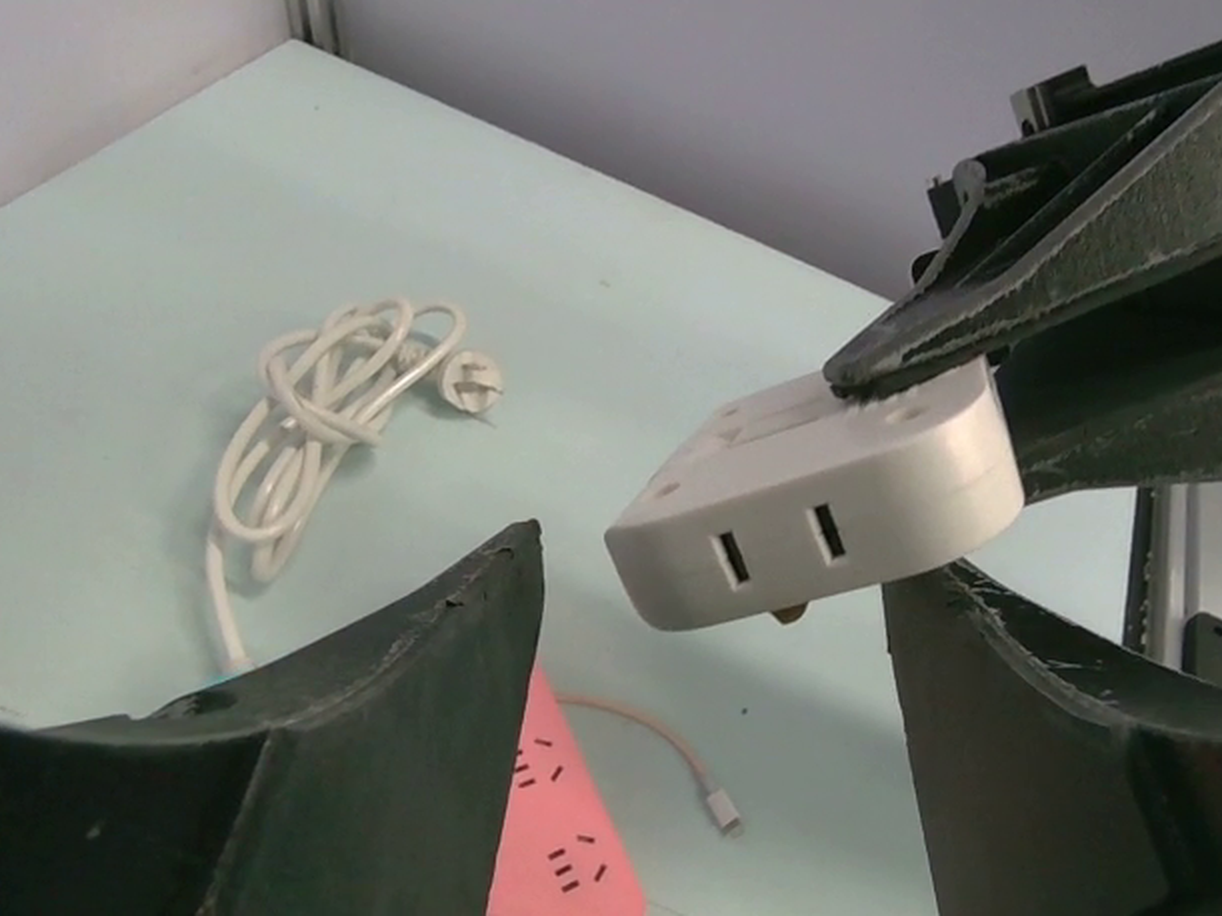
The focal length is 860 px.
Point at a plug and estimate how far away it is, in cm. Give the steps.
Pixel: (815, 491)
Edges: (606, 543), (1006, 435)
Size in the image = √((1006 - 606)² + (543 - 435)²) = 414 px
Real size ≈ 5.3 cm
Distance from the camera = focal length · real size / size in the image = 860 · 5.3 / 414 = 11.0 cm
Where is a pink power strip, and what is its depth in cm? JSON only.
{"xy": [557, 815], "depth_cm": 33.8}
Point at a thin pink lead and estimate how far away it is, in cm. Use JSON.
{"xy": [677, 747], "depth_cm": 40.2}
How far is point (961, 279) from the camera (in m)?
0.146
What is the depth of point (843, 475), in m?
0.102
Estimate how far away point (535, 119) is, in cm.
68.7
